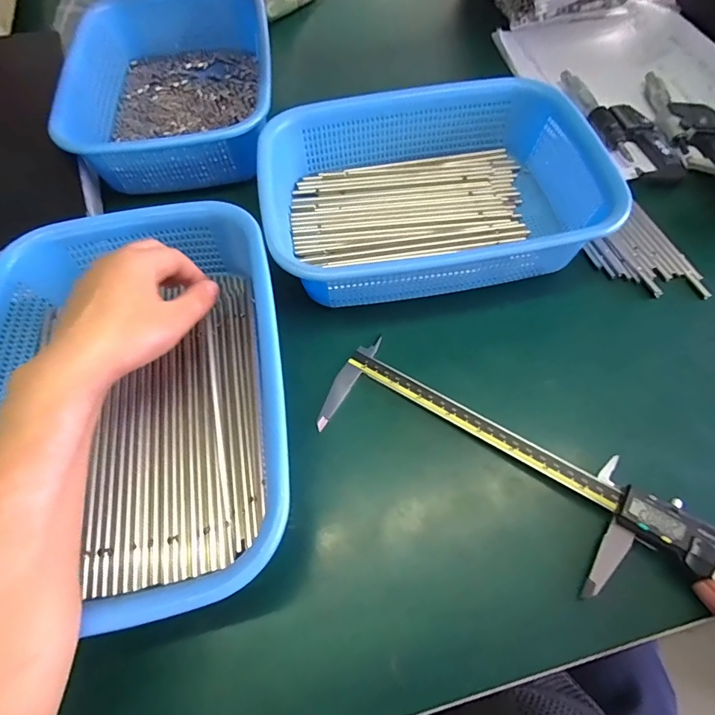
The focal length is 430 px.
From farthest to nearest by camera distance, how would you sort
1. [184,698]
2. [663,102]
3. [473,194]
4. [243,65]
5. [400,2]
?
[400,2] > [243,65] > [663,102] > [473,194] > [184,698]

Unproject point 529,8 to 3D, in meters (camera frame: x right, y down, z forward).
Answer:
(0.213, -0.431, 0.529)

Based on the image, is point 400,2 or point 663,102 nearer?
point 663,102

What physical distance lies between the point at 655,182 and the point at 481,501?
367 millimetres

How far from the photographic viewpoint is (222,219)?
1.126 ft

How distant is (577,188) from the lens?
1.243ft

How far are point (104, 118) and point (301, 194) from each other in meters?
0.255

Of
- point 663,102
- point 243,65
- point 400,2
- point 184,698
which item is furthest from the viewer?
point 400,2

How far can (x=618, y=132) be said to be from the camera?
44.1 centimetres

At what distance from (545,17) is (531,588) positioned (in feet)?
2.108

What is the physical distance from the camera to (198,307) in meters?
0.290

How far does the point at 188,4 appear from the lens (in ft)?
1.648

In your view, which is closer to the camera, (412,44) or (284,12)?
(284,12)

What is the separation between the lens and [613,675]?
15.46 inches

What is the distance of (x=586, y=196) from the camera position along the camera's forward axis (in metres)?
0.367

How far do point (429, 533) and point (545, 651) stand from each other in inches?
3.74

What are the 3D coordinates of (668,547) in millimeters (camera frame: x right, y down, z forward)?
(194, 118, 267)

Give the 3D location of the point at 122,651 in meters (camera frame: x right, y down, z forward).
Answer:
(-0.136, 0.170, 0.247)

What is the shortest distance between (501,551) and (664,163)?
1.357ft

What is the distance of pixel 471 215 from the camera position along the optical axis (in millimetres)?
394

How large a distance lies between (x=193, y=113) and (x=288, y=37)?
0.745 feet

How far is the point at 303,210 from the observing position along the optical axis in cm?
41.3

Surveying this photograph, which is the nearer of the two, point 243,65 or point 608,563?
point 608,563
